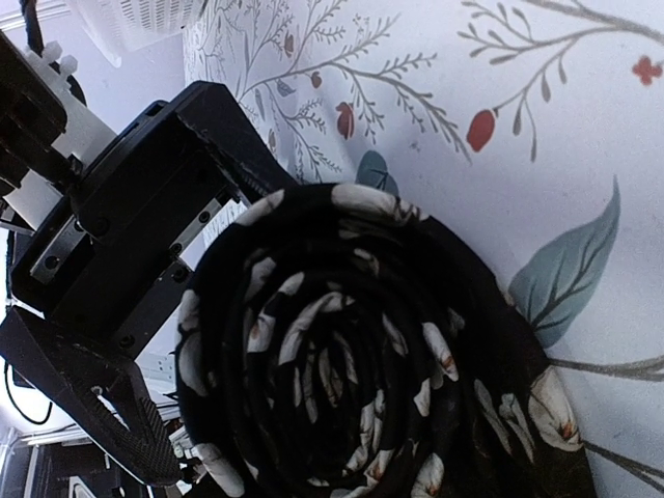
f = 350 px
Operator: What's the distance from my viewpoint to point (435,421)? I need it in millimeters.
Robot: 63 millimeters
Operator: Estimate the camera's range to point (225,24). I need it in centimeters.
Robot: 22.5 centimeters
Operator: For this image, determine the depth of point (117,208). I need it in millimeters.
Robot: 110 millimeters
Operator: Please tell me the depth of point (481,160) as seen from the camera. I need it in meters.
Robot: 0.062 meters
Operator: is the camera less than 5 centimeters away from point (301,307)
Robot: no
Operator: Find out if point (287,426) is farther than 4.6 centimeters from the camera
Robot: yes
